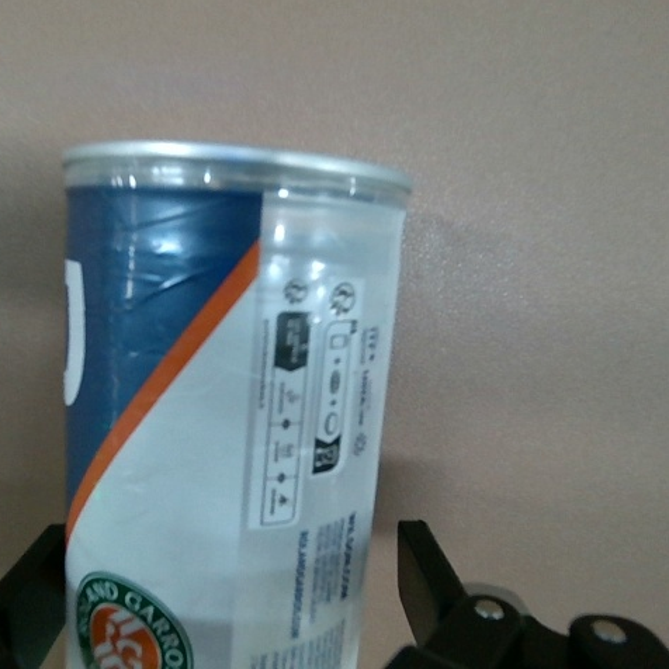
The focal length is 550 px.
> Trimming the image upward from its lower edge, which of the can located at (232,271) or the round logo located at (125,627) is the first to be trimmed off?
the round logo
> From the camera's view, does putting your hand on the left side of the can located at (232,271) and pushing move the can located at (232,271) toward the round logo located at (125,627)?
no
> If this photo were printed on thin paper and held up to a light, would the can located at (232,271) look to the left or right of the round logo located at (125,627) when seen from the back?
left
